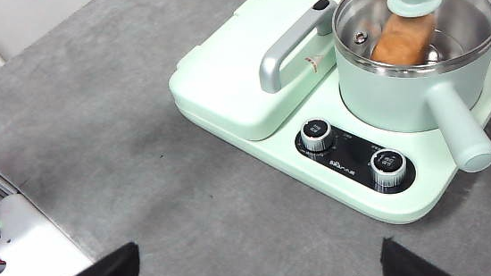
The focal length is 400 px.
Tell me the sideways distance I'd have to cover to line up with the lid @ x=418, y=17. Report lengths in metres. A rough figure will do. About 0.15 m to the right.
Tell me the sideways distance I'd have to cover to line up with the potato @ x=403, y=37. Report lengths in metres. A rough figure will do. About 0.14 m to the right.
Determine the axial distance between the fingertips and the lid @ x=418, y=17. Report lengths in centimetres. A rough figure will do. Around 30 cm forward.
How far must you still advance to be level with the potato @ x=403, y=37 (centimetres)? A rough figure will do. Estimated 31 cm.
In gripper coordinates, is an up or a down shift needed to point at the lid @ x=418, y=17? Move the gripper up.
